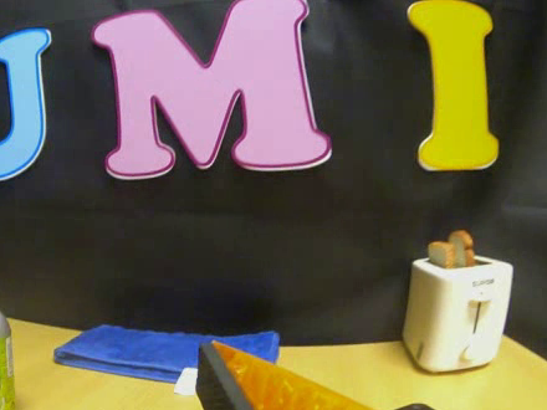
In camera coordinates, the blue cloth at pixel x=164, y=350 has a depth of 58 centimeters.
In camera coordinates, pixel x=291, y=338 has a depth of 66 centimeters.
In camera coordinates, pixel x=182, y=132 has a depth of 61 centimeters.
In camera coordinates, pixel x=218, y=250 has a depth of 64 centimeters.
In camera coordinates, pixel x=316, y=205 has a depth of 62 centimeters.
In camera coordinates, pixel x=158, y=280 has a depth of 65 centimeters.
